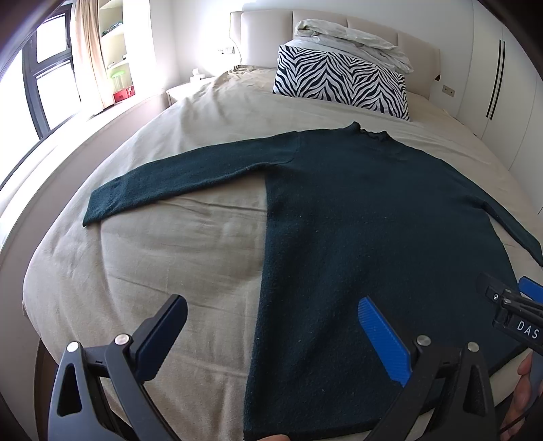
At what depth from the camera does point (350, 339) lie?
6.76 inches

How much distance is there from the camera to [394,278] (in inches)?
8.26

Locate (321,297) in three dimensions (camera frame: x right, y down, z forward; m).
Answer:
(0.050, 0.065, 0.201)

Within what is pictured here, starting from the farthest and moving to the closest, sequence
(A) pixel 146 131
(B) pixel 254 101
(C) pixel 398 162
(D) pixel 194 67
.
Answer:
(D) pixel 194 67, (B) pixel 254 101, (A) pixel 146 131, (C) pixel 398 162

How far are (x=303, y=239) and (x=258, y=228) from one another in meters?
0.061

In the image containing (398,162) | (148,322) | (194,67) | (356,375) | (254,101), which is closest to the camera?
(148,322)

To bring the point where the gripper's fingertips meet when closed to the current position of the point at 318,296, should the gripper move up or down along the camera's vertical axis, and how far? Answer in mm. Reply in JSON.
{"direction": "down", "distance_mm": 30}

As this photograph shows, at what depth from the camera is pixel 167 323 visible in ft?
0.272

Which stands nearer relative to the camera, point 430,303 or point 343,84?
point 430,303

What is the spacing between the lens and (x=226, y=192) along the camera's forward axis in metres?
0.310

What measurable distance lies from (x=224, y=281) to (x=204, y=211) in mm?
113

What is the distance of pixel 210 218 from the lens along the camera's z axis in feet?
0.907

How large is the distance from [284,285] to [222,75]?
57.20 inches

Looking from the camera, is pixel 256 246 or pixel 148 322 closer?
pixel 148 322

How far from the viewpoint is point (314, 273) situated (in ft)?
0.721

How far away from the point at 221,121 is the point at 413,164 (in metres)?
0.505

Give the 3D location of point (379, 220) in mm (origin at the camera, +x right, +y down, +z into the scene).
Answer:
(153, -19, 268)

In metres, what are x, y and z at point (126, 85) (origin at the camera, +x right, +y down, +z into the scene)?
(-1.571, -1.594, 1.372)

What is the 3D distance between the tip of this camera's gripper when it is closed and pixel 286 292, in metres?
0.080

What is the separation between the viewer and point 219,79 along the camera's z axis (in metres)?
0.995

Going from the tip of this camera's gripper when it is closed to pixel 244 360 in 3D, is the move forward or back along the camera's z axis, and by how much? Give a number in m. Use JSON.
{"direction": "forward", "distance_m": 0.036}

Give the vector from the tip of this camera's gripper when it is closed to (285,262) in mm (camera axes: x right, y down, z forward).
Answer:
(15, -3, 97)

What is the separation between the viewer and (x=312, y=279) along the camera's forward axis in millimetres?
215

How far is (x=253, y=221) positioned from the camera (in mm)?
278

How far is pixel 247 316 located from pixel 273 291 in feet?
0.119

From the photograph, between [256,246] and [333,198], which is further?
[333,198]

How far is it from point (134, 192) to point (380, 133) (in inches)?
22.86
